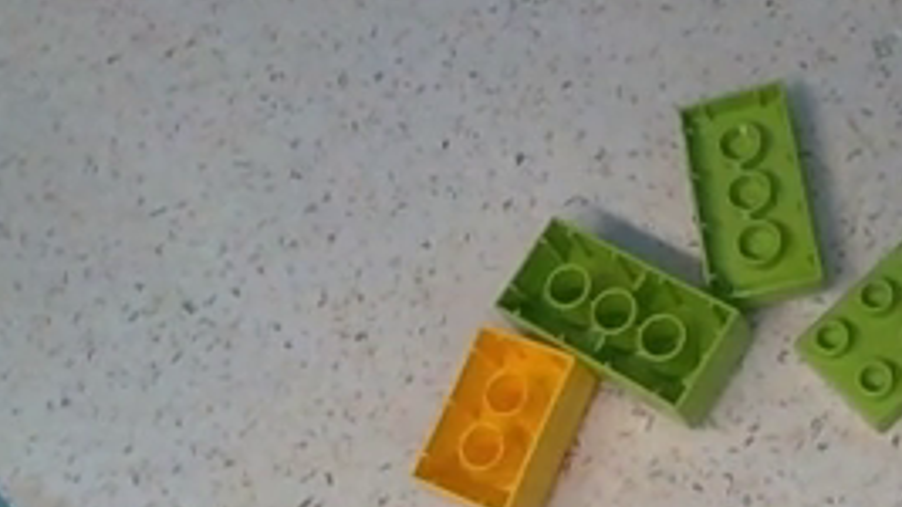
If each object's y is its pixel distance from the top edge of the image, which is nearer zero, the orange brick at <508, 424> or the green brick at <626, 316>? Format: JSON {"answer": "the green brick"}
To shove the green brick at <626, 316> toward the middle of the image, which side of it do you press on, right or left? Format: JSON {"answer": "right"}
